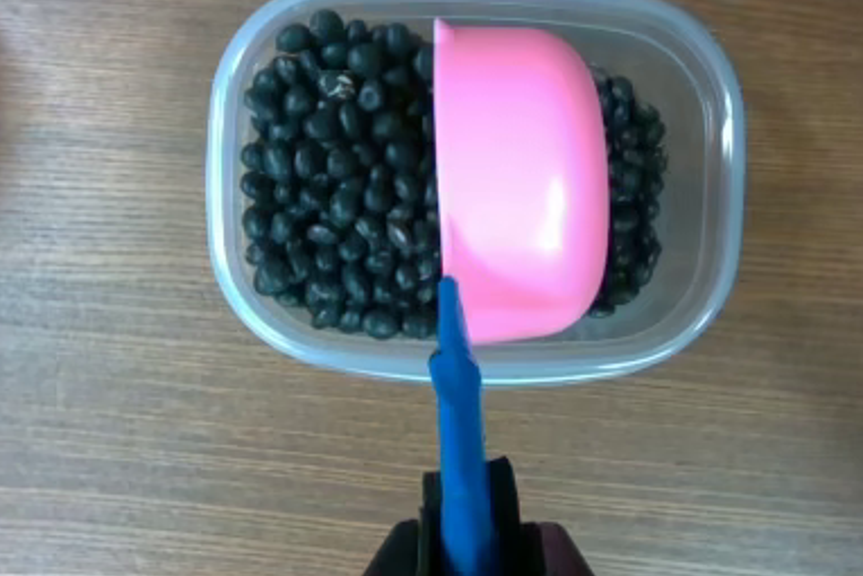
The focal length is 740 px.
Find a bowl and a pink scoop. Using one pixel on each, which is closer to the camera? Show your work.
Bowl: pixel (633, 35), depth ≈ 22.6 cm
Pink scoop: pixel (518, 109), depth ≈ 13.9 cm
Depths: 13.9 < 22.6
Closer: pink scoop
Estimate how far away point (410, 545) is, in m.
0.083
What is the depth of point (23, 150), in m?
0.280
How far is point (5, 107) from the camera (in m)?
0.279
